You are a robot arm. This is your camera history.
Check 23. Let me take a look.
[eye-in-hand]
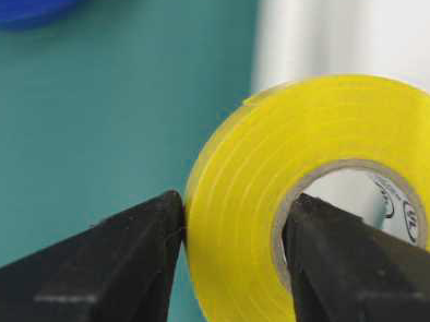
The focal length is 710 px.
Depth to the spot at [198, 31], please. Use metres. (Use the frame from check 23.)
0.238 m.
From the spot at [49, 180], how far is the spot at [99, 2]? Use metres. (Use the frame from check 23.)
0.060 m.
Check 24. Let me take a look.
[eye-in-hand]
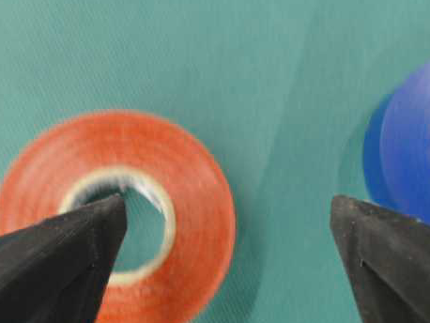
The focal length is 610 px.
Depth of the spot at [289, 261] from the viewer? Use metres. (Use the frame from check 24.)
0.208 m.
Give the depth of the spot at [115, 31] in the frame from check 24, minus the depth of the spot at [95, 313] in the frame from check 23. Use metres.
0.129 m.
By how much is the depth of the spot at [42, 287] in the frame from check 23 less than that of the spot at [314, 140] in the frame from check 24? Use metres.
0.124 m.
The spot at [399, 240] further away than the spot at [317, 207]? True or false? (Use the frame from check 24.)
False.
